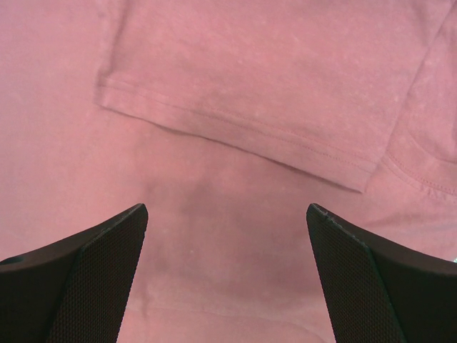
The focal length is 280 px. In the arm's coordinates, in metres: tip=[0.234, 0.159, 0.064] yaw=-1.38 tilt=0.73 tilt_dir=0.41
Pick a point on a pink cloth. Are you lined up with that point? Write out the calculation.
Pink cloth: pixel (226, 273)
Going straight down, the gripper lands at: (241, 189)
Error right in the picture: about -0.012 m
Error up in the picture: about -0.066 m
Picture right, in the arm's axes = (cos(yaw), sin(yaw)) = (cos(-1.38), sin(-1.38)) = (0.190, -0.982)
Picture up, in the arm's axes = (-sin(yaw), cos(yaw)) = (0.982, 0.190)
Move = error right * picture right + error up * picture up = -0.012 * (0.190, -0.982) + (-0.066) * (0.982, 0.190) = (-0.067, -0.001) m
New position = tip + move = (0.234, 0.159) + (-0.067, -0.001) = (0.167, 0.158) m
Length of the move = sqrt((-0.067)^2 + (-0.001)^2) = 0.067 m
Lined up (within 0.02 m)? 0.067 >= 0.02, so no
